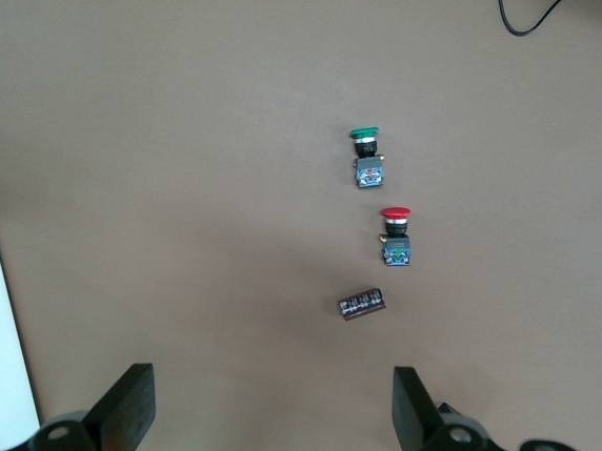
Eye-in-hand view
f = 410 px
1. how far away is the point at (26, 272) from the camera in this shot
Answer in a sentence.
Relative to the camera, the point at (26, 272) sits at a depth of 60.8 cm.
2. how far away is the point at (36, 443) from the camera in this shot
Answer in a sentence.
Relative to the camera, the point at (36, 443) sits at a depth of 10.6 cm.
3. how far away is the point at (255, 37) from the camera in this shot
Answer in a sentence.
Relative to the camera, the point at (255, 37) sits at a depth of 55.3 cm.
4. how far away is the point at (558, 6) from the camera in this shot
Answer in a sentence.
Relative to the camera, the point at (558, 6) sits at a depth of 53.4 cm.
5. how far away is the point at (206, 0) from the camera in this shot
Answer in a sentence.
Relative to the camera, the point at (206, 0) sits at a depth of 55.0 cm.
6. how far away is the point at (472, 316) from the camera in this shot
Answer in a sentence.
Relative to the camera, the point at (472, 316) sits at a depth of 59.2 cm.
